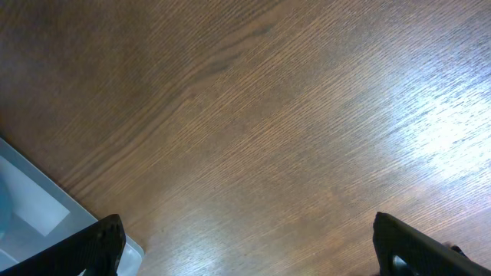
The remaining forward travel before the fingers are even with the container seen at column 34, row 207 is 18.5 cm.
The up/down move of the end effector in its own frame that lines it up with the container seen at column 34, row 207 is 15.0 cm down.
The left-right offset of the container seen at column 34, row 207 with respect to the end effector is 27.8 cm left.
